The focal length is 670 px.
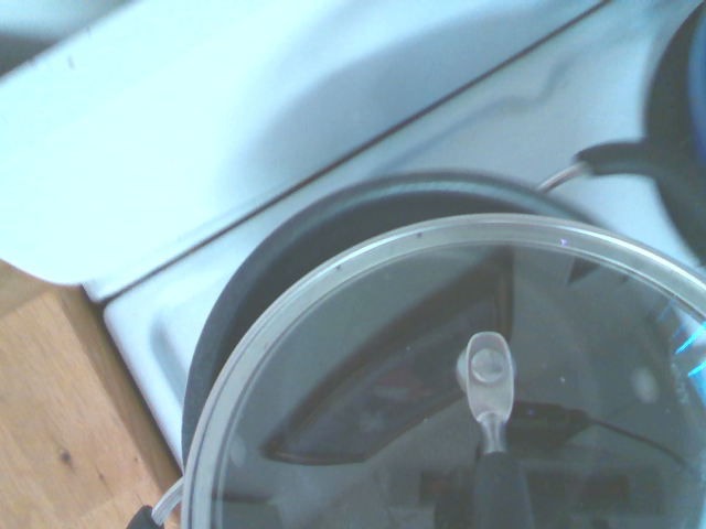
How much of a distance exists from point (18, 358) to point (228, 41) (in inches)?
7.53

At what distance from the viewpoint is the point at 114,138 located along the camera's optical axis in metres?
0.253

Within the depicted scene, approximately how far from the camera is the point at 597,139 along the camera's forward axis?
33.2 cm

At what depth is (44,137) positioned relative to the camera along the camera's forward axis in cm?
23.9

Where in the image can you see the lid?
[462,375]

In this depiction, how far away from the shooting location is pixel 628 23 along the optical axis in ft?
1.105

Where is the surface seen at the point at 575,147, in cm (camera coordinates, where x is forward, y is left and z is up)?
(33.2, -10.9, 5.5)

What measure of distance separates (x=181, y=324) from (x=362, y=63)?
6.16 inches

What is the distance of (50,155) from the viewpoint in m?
0.246

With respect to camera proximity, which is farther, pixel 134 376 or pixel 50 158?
pixel 134 376

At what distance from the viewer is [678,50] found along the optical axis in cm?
33.1

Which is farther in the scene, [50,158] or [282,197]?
[282,197]

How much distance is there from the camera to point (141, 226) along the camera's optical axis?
307 millimetres

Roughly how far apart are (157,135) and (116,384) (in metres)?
0.134

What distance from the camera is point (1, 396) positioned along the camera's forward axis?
0.324 meters

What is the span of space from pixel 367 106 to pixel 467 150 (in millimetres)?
57

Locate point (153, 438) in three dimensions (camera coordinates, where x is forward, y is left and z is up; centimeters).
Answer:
(32.4, 9.6, -8.7)

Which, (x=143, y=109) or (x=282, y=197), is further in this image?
(x=282, y=197)
